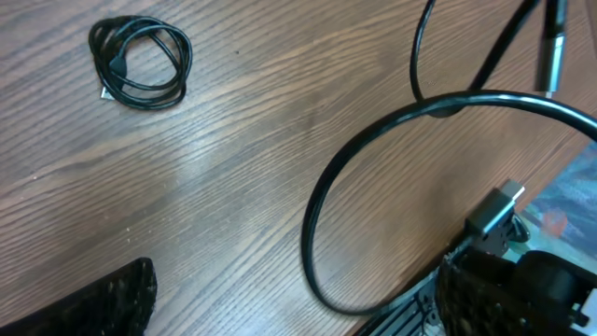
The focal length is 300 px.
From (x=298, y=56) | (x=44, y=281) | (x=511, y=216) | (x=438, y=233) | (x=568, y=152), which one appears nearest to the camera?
(x=44, y=281)

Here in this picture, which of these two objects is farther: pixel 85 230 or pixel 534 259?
pixel 534 259

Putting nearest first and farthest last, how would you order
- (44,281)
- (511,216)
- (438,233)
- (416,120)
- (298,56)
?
1. (44,281)
2. (298,56)
3. (416,120)
4. (438,233)
5. (511,216)

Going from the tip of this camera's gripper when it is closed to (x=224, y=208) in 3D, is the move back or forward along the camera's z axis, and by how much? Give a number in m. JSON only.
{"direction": "forward", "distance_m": 0.237}

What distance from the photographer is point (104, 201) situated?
285 millimetres

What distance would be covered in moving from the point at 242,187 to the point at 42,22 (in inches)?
9.02

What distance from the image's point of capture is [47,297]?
0.270m

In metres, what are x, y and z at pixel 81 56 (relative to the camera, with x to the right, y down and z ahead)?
(-0.196, -0.101, 0.271)

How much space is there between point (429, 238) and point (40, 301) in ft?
1.561

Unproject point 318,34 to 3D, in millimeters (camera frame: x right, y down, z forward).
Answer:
(23, -163, 367)

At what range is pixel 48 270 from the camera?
10.61 inches

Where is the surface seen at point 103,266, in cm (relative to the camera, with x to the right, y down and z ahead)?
(-18.8, 9.4, 28.7)

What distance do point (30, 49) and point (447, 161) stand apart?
51.7 centimetres

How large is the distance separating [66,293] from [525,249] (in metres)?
0.659

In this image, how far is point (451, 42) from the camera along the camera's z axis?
461 millimetres

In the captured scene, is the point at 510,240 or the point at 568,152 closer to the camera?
the point at 510,240

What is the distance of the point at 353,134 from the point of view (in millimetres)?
396

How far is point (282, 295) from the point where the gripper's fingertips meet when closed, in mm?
299

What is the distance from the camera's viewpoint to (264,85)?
34.3 centimetres

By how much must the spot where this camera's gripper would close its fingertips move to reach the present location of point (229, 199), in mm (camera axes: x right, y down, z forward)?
(-76, 0, 239)

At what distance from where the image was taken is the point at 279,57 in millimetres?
348

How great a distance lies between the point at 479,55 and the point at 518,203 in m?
0.283

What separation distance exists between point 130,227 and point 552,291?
0.452 m

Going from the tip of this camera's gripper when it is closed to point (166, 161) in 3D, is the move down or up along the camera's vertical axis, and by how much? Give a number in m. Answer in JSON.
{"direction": "up", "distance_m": 0.041}

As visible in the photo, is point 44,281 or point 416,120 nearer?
point 44,281

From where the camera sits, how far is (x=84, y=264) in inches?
11.05

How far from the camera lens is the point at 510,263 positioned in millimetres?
378
